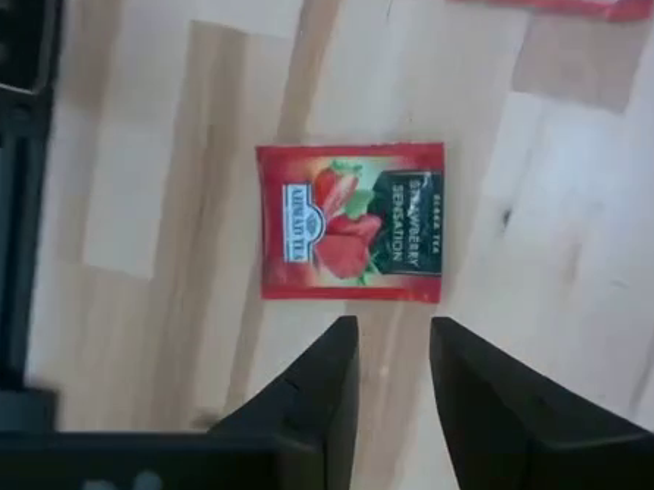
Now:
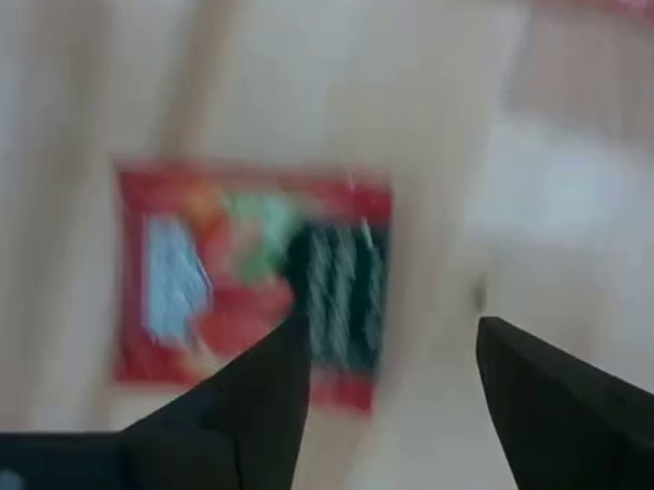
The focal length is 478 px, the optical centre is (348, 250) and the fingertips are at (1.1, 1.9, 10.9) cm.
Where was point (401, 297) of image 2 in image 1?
[454, 221]
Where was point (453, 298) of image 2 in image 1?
[489, 220]
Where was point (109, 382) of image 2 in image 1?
[261, 296]
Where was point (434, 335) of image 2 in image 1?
[478, 246]
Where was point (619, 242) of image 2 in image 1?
[597, 175]
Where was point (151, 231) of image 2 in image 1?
[284, 189]
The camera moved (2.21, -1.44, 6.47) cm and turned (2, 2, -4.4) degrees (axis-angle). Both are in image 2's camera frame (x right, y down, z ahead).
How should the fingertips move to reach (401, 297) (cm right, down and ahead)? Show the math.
Match in image 1: (454, 221)
Lens distortion: small
Without the rotation = (454, 221) rotated by (-2, -2, 4.4) degrees = (438, 245)
Disparity in y = 245 - 297 = -52 px
Pixels from centre = 245 - 250 = -5 px
Depth = (focal length × move down - pixels from centre × move ahead) / disparity = (478 × (-1.44) - (-5) × 6.47) / (-52) = (-688.32 - (-32.35)) / (-52) = -655.97 / (-52) = 12.6 cm
Right of the camera = (x - centre x) × depth / focal length = (401 - 348) × 12.6 / 478 = 1.4 cm
Down from the camera = (y - centre y) × depth / focal length = (297 - 250) × 12.6 / 478 = 1.2 cm
Offset = (right, down, depth) - fingertips = (1.4, 1.2, 12.6) - (1.1, 1.9, 10.9) = (0.3, -0.7, 1.7) cm
If I closed now, would that point be between the fingertips? no
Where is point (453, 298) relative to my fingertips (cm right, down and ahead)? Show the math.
Match in image 1: (489, 220)
Lens distortion: small
Without the rotation = (489, 220) rotated by (-2, -2, 4.4) degrees = (472, 247)
Disparity in y = 247 - 298 = -51 px
Pixels from centre = 247 - 250 = -3 px
Depth = (focal length × move down - pixels from centre × move ahead) / disparity = (478 × (-1.44) - (-3) × 6.47) / (-51) = (-688.32 - (-19.41)) / (-51) = -668.91 / (-51) = 13.1 cm
Right of the camera = (x - centre x) × depth / focal length = (453 - 348) × 13.1 / 478 = 2.9 cm
Down from the camera = (y - centre y) × depth / focal length = (298 - 250) × 13.1 / 478 = 1.3 cm
Offset = (right, down, depth) - fingertips = (2.9, 1.3, 13.1) - (1.1, 1.9, 10.9) = (1.8, -0.6, 2.2) cm
If I closed now, would that point be between the fingertips? no
